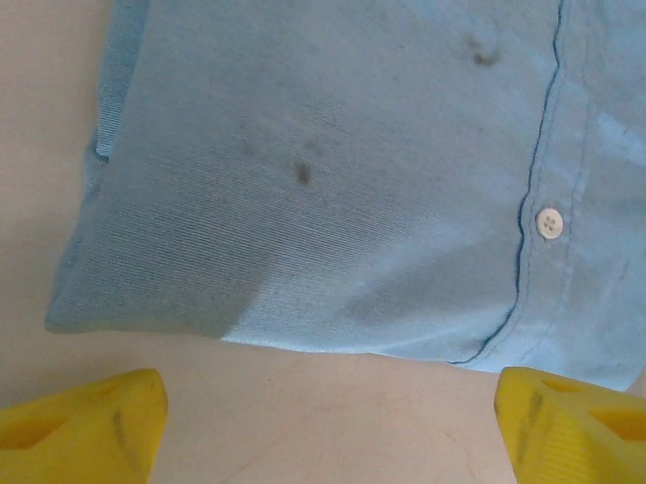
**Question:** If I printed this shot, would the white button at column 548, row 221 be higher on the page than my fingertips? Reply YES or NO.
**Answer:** YES

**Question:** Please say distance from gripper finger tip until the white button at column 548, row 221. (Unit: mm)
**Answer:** 117 mm

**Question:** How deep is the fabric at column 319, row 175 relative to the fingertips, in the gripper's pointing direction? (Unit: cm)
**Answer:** 3.9 cm

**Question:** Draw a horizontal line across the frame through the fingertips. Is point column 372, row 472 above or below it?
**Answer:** below

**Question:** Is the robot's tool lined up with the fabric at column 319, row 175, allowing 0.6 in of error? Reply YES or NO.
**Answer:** NO

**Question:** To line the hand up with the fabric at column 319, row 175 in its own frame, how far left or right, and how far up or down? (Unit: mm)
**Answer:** left by 3 mm; up by 40 mm

